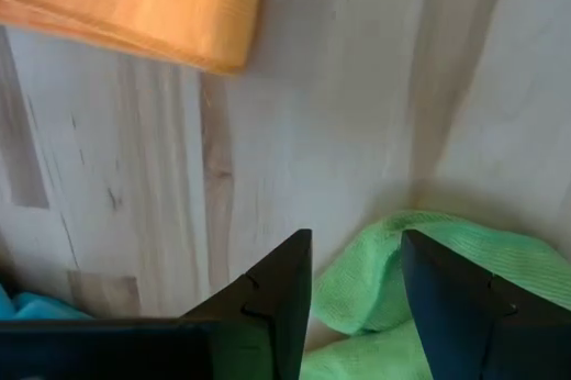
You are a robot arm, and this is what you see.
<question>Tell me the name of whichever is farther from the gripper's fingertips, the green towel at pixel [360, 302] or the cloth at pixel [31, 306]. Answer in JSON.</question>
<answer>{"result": "cloth"}</answer>
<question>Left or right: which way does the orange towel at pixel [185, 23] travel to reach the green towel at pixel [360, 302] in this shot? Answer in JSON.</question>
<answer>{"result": "right"}</answer>
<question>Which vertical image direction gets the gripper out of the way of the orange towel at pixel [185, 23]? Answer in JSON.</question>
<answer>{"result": "down"}</answer>
